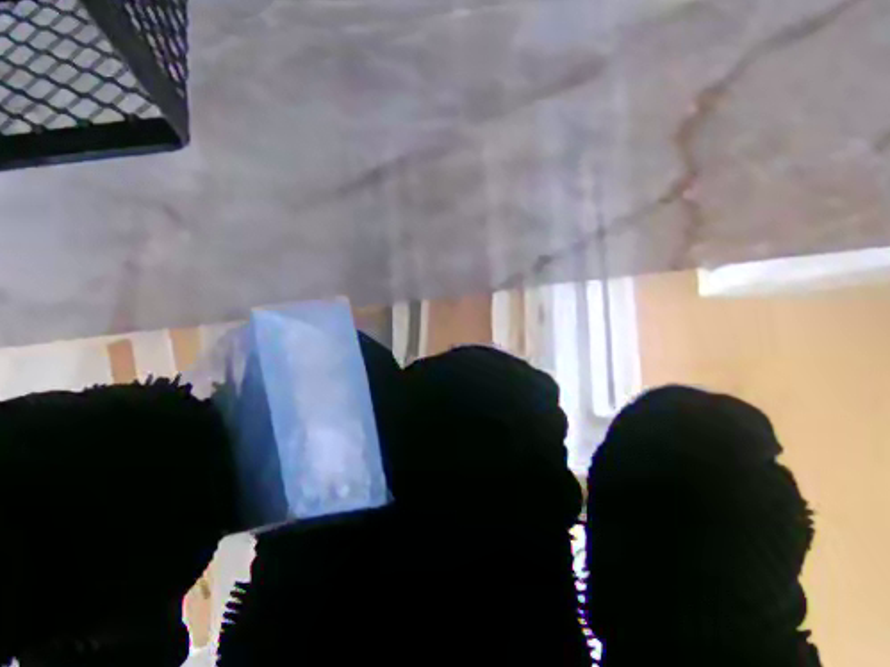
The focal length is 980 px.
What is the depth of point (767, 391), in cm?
32.8
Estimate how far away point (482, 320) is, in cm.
36.6
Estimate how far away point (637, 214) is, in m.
0.294
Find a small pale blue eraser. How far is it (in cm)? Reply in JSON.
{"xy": [284, 371], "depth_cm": 9.2}
